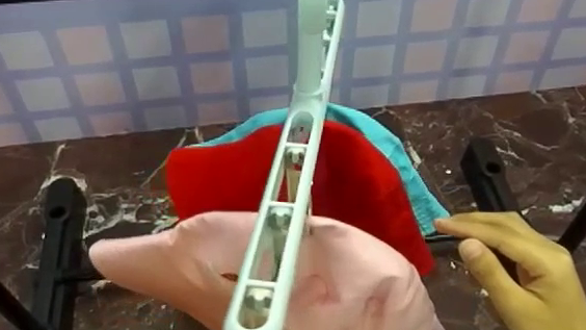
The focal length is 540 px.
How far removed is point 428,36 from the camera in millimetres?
798

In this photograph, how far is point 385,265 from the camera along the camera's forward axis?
37.3cm

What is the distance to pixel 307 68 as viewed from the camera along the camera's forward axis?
1.109 feet

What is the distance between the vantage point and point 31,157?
0.795 m

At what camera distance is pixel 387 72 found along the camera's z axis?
83.0 cm

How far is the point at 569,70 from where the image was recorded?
0.881 meters

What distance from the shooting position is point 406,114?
86.0 centimetres
